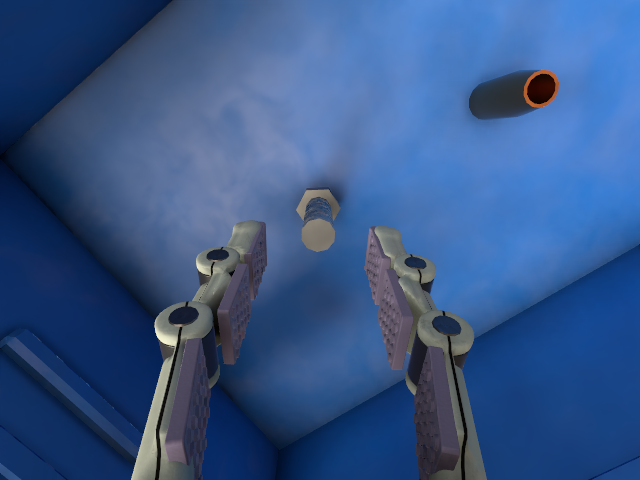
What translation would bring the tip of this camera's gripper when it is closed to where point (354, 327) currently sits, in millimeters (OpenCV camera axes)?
(27, 53, 111)

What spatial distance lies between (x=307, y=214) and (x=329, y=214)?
1.2cm

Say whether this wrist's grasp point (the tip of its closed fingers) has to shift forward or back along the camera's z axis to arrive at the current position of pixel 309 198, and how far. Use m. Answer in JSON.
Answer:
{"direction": "forward", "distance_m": 0.073}

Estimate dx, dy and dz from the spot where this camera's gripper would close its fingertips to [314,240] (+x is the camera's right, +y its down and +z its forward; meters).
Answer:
(-0.001, -0.011, 0.018)

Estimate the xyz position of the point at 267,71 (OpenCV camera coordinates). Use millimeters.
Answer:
(-31, -99, 201)

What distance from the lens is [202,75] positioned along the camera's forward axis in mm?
202

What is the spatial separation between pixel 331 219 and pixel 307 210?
2.1 cm

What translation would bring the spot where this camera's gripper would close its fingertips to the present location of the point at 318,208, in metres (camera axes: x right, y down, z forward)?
(0.001, -0.027, 0.038)

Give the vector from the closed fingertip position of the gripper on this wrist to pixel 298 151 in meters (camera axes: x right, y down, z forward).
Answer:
(-0.012, -0.067, 0.075)

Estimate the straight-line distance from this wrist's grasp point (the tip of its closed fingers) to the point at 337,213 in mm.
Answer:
82

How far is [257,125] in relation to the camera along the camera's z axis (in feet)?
0.689

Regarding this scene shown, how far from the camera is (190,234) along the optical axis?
0.230 m

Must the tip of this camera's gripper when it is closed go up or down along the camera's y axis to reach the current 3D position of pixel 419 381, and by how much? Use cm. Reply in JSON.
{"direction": "down", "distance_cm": 2.8}

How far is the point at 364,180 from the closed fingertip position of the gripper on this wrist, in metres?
0.099

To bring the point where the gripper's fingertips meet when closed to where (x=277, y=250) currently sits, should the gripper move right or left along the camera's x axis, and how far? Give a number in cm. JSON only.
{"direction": "left", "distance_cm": 2.8}

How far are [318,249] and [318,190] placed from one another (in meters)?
0.063

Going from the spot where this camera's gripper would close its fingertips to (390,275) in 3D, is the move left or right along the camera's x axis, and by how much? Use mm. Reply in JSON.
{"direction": "right", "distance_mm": 26}

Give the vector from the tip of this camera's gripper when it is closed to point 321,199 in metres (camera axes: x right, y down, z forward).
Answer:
(0.002, -0.036, 0.069)

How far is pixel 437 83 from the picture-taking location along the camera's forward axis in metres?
0.204

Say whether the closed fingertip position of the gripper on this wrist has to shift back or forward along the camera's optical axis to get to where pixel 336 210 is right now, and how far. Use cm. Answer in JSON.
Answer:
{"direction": "forward", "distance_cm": 7.5}
